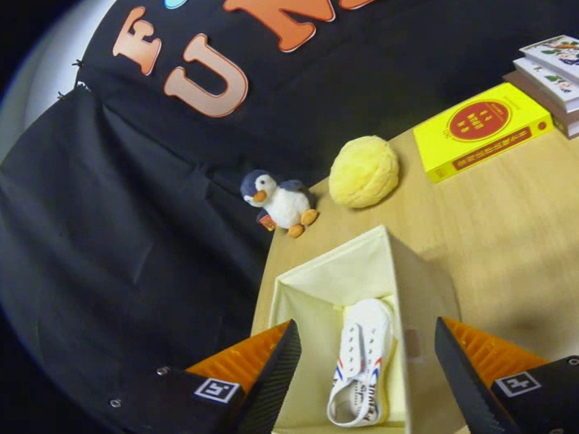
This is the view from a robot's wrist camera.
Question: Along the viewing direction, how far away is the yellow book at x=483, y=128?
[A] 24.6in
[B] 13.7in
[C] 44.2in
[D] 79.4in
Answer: [B] 13.7in

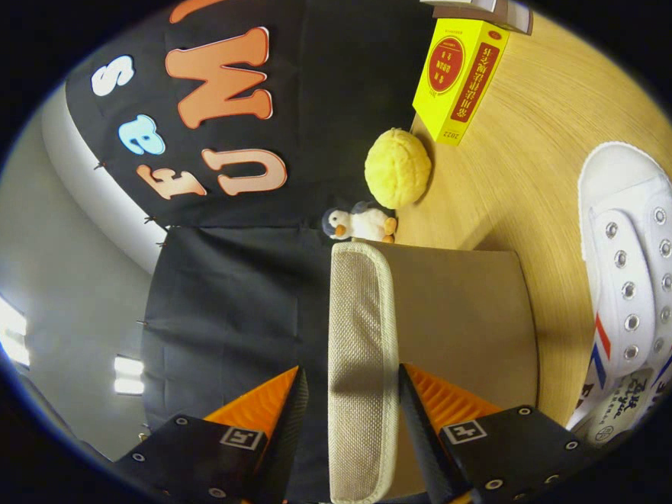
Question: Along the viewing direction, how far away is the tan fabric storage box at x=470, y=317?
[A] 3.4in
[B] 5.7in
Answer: [B] 5.7in

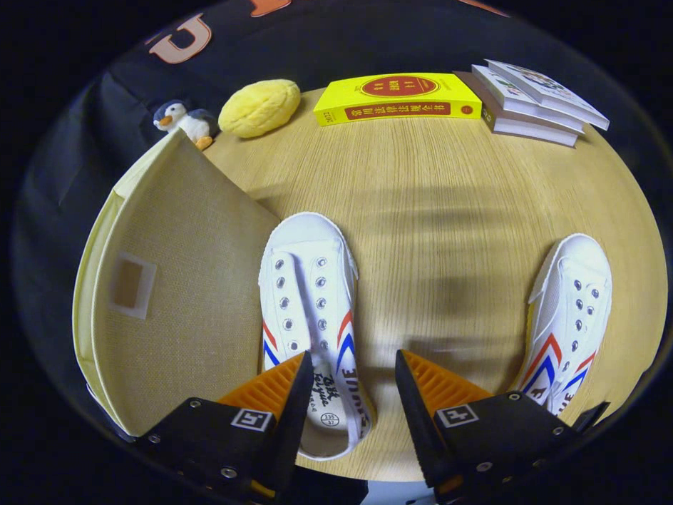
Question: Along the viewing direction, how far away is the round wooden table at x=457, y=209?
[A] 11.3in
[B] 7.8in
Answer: [B] 7.8in

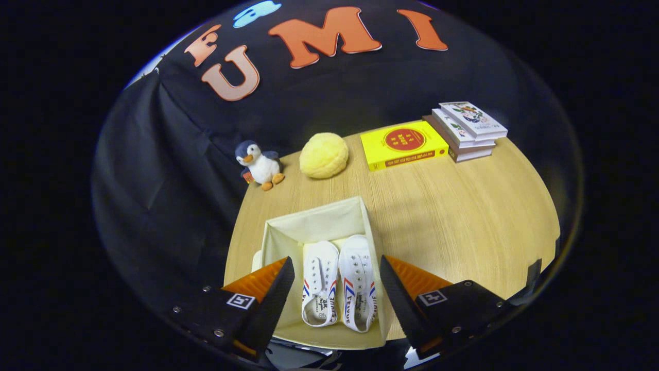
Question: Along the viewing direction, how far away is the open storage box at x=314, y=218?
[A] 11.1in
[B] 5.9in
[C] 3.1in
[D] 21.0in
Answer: [A] 11.1in

